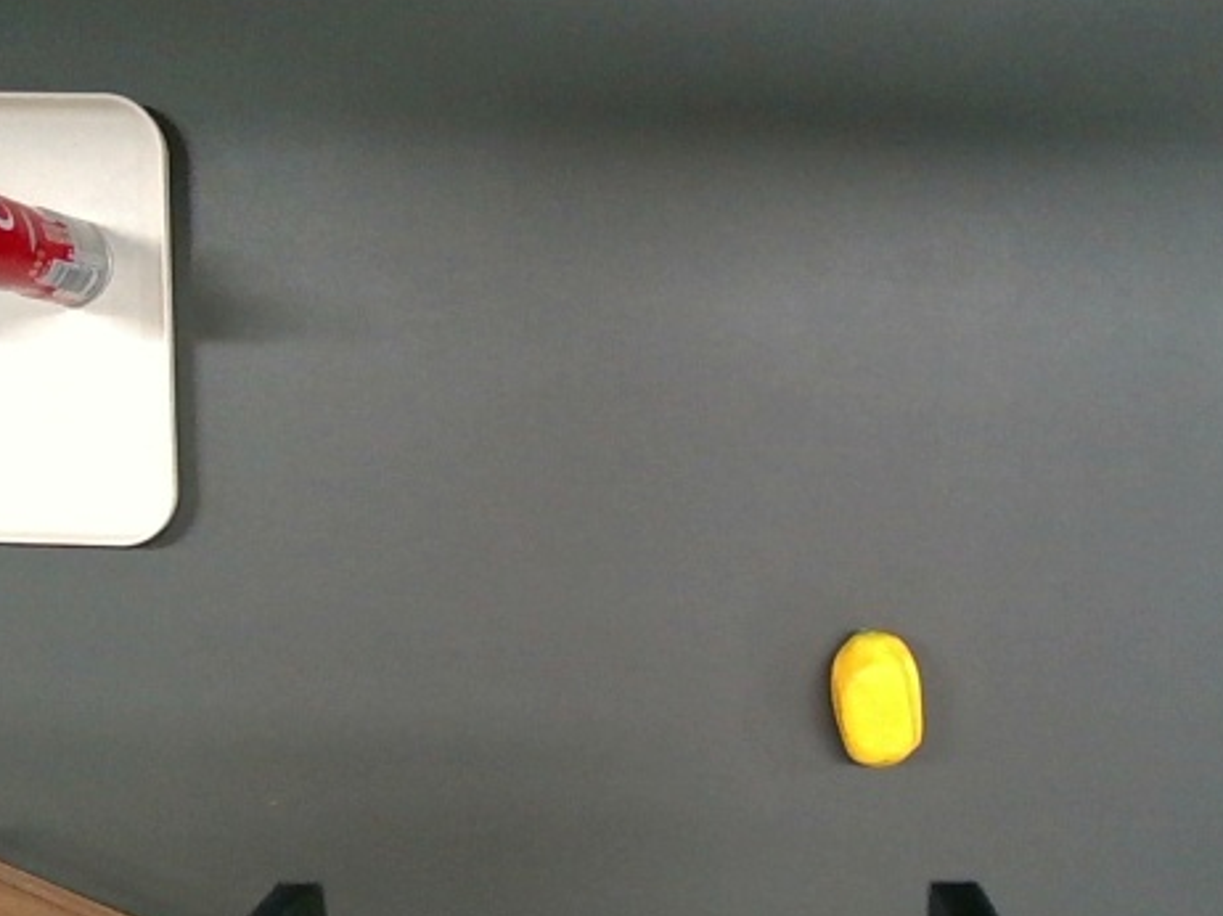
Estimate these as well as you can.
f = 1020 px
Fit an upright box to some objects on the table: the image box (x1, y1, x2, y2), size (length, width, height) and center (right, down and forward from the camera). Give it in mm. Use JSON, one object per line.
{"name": "yellow computer mouse", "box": [831, 630, 924, 768], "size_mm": [74, 49, 44], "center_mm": [154, 138, 585]}

